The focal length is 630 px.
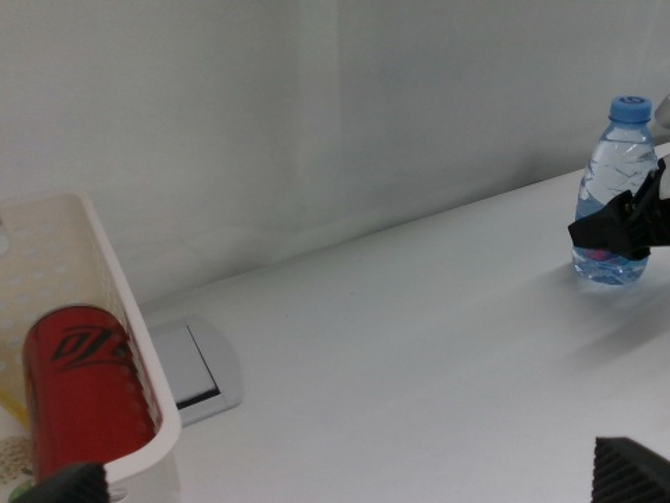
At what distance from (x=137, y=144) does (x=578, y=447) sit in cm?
36.9

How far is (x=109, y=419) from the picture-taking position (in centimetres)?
30.8

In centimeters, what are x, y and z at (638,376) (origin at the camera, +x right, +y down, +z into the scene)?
(20.6, 8.5, 41.5)

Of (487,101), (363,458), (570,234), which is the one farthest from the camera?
(487,101)

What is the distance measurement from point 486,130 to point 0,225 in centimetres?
44.1

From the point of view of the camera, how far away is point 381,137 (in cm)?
58.0

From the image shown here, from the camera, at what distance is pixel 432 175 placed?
63.6 centimetres

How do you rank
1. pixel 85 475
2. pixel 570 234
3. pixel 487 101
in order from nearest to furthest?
pixel 85 475 → pixel 570 234 → pixel 487 101

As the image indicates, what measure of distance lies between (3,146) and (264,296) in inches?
8.40

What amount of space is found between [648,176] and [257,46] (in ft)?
1.011

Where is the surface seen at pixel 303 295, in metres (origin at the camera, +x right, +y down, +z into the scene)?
(-0.026, 0.037, 0.526)

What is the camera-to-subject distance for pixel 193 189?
518 mm

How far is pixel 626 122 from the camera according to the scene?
45.8 centimetres

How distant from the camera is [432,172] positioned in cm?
63.4

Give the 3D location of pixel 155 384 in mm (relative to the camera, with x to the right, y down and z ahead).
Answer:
(-79, 59, 288)

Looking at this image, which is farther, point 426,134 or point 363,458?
point 426,134

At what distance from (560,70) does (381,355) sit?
0.385 meters

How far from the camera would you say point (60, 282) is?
47.5 cm

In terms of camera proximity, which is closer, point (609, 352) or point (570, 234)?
point (609, 352)

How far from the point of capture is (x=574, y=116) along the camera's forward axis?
70.1 cm

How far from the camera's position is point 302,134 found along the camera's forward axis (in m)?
0.537

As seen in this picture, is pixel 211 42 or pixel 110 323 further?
pixel 211 42

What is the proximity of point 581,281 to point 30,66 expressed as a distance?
0.424 metres
